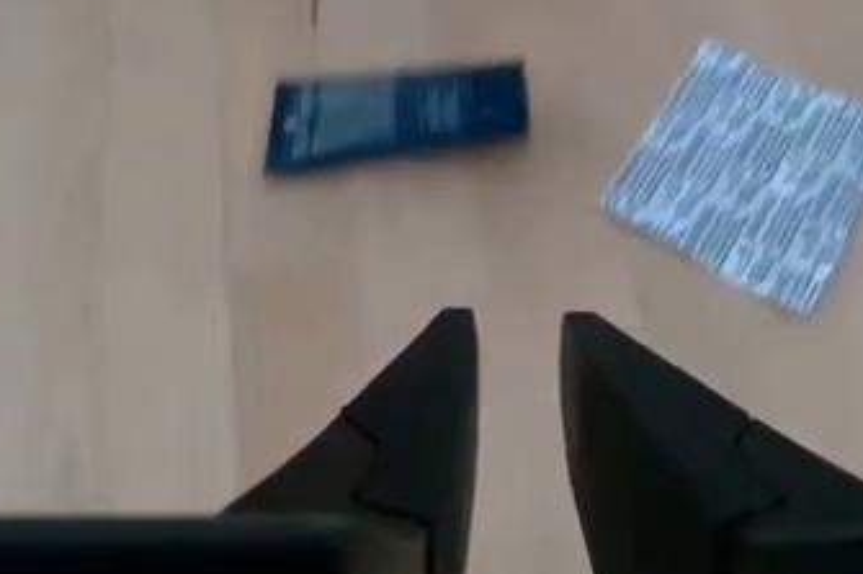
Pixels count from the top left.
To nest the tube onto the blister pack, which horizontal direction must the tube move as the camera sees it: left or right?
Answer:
right
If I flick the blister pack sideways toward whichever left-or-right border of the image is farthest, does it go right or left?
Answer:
left
